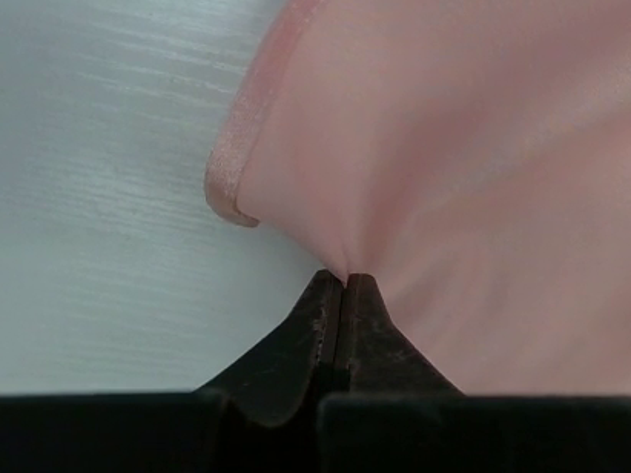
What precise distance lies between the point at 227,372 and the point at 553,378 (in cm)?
13.3

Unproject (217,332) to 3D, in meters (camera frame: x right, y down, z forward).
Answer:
(-0.029, 0.028, 0.181)

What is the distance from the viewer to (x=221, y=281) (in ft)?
0.571

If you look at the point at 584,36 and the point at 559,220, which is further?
the point at 559,220

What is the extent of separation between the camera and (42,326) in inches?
7.13

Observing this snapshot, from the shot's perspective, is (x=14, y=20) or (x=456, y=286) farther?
(x=456, y=286)

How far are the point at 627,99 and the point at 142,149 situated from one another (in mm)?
127

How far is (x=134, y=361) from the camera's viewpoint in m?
0.186

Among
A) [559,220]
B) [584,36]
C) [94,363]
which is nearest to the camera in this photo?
[584,36]

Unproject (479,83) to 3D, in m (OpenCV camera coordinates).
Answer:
(0.042, -0.039, 0.150)

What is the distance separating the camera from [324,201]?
16.1 centimetres

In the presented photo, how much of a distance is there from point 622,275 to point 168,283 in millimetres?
133

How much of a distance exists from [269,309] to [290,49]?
0.074m

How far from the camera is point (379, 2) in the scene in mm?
143

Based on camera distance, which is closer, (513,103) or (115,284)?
(513,103)

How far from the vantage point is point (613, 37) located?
143 mm

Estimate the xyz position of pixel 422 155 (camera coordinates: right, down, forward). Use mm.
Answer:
(29, -21, 158)

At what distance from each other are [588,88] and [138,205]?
12.2 cm

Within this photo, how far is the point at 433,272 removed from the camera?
17.1 cm

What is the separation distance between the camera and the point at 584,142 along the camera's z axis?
0.506 feet

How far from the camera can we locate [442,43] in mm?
146

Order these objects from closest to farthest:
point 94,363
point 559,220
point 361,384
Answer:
point 361,384
point 559,220
point 94,363

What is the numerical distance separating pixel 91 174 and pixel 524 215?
0.117m
